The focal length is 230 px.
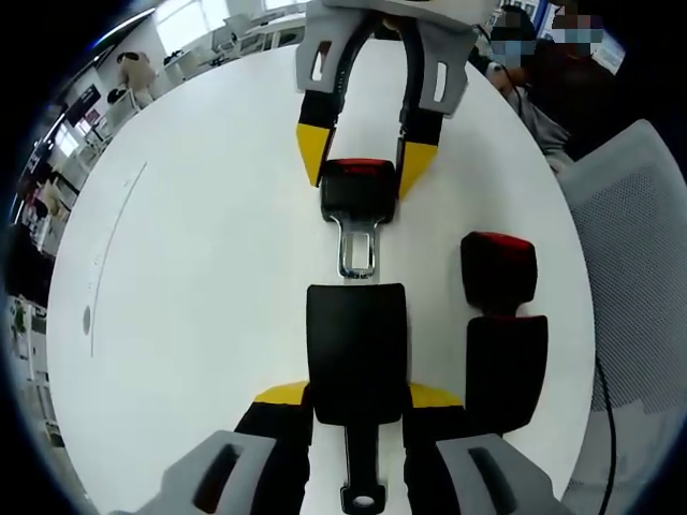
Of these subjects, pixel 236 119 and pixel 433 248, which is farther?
pixel 236 119

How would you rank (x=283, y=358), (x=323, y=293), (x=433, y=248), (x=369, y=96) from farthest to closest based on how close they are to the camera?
(x=369, y=96) → (x=433, y=248) → (x=283, y=358) → (x=323, y=293)

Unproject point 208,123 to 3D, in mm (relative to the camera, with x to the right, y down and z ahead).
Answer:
(-194, -202, 210)

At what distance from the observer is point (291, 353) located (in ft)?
0.439

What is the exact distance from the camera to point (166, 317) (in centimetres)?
13.9

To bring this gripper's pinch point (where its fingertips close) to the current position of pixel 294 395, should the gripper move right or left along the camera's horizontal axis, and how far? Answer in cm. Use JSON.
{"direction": "left", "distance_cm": 2.9}

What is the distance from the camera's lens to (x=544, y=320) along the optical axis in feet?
0.335

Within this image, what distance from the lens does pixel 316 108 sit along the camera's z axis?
0.373ft

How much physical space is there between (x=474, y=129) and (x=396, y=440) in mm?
307

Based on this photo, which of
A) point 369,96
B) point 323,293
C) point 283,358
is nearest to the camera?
point 323,293

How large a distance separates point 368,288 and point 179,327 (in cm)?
15.0

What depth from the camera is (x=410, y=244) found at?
0.154m

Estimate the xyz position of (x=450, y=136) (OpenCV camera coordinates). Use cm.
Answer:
(10.0, -14.2, 18.9)

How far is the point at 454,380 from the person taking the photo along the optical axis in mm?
127

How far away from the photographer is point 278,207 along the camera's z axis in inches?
6.44

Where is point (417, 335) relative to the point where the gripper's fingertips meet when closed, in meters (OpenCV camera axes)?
(0.037, -0.020, 0.021)

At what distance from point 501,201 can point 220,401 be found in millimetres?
279

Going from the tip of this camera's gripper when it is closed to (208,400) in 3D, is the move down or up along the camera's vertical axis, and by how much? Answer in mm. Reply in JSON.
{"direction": "down", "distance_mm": 33}

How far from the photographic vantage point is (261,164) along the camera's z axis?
0.584 ft

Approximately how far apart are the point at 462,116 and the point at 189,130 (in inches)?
14.30

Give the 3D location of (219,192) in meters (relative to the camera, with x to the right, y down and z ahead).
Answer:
(-0.121, -0.074, 0.171)

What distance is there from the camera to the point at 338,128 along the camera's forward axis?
19.0cm

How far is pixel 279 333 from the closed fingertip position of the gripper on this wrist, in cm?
5.9

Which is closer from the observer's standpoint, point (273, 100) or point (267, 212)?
point (267, 212)

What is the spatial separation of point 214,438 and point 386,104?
0.303 m

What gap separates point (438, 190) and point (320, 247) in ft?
0.345

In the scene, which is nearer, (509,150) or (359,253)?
(359,253)
